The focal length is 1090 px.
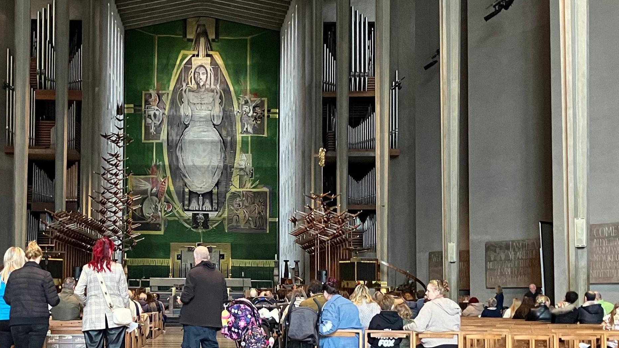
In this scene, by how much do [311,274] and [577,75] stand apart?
14.3 metres

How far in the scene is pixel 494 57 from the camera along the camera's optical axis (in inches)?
839

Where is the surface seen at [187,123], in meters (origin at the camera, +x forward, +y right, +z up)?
(37.26, -4.20, 1.73)

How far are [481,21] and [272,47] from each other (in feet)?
57.0

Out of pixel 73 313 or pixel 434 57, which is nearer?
pixel 73 313

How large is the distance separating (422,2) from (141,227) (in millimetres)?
13385

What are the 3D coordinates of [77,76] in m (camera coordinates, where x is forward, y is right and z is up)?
(32.29, -6.99, 2.92)

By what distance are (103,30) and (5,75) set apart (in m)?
5.15

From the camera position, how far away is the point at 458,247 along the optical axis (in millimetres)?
20110

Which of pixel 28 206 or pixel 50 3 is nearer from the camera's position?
pixel 28 206

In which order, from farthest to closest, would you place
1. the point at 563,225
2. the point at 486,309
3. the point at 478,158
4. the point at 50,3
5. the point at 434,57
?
the point at 50,3
the point at 434,57
the point at 478,158
the point at 486,309
the point at 563,225

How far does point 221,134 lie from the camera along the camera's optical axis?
123 ft

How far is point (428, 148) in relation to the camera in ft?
89.4

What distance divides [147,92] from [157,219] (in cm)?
457

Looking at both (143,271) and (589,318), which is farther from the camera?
(143,271)

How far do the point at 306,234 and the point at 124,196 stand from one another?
280 inches

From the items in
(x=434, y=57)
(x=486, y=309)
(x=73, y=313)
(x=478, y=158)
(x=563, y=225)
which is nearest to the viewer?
(x=73, y=313)

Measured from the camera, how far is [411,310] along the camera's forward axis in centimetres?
1431

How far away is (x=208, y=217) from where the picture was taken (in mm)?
36852

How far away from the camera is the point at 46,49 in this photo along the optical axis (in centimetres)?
3162

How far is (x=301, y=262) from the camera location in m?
31.4

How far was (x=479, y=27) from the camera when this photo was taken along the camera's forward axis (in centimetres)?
2199

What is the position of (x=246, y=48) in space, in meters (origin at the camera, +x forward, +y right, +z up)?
(38.30, -2.24, 4.45)
